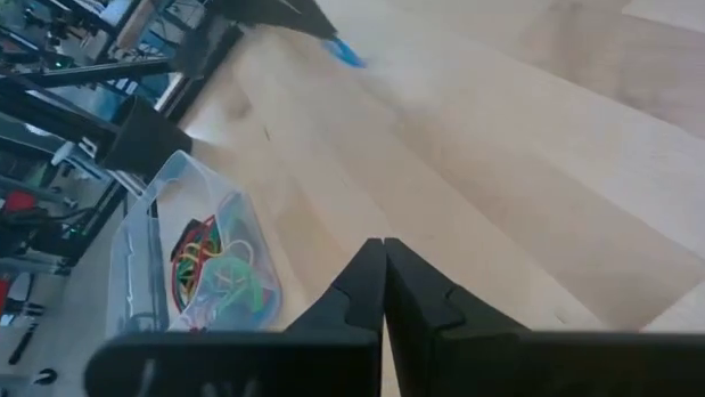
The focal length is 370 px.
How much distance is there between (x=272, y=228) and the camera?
363mm

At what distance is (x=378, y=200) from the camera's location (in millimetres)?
288

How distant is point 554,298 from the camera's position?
0.612 ft

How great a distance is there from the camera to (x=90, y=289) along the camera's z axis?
2.92m

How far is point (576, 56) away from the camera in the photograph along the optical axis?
230 mm

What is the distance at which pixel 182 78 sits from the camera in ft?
2.25

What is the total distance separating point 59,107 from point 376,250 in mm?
669

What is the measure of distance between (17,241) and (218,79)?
49.0 cm

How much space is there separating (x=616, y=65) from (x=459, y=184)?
0.363 ft

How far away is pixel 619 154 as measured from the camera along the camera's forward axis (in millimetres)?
193

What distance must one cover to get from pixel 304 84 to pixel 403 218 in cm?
24.1

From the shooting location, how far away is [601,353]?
0.113 ft

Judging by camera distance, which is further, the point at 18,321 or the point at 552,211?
the point at 18,321

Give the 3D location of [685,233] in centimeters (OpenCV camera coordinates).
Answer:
(14.8, 1.5, 16.4)

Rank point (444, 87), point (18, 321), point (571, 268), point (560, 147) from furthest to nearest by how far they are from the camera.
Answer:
point (18, 321)
point (444, 87)
point (560, 147)
point (571, 268)

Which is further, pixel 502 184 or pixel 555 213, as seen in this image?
pixel 502 184

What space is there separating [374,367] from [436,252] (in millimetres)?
211

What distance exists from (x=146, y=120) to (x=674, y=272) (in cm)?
58.8

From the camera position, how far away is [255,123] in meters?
0.47

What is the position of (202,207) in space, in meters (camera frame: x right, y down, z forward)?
(-0.195, 0.011, 0.477)

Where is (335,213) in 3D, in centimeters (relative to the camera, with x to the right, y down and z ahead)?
(-1.4, 1.3, 31.3)

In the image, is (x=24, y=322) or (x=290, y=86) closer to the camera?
(x=290, y=86)

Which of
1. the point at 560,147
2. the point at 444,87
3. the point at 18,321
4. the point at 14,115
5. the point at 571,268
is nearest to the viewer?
the point at 571,268
